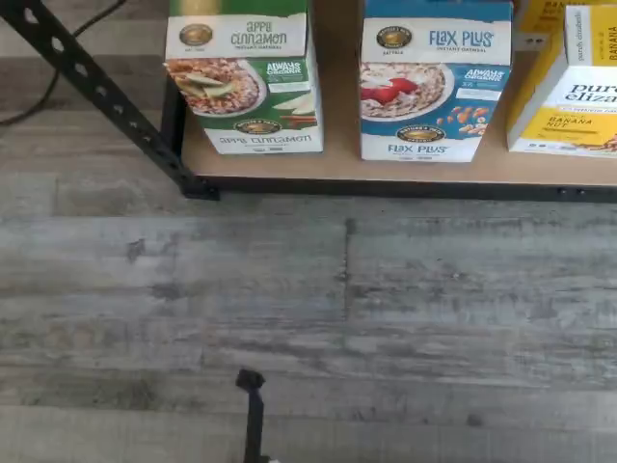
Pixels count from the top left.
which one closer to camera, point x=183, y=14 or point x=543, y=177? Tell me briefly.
Point x=183, y=14 is closer to the camera.
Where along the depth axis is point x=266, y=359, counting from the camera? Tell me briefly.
I'd say 0.721 metres.
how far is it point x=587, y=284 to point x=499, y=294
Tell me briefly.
It's about 0.103 metres.
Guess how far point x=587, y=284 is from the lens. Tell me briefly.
0.701 metres or so.
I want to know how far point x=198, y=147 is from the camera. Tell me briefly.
It's 0.702 metres away.
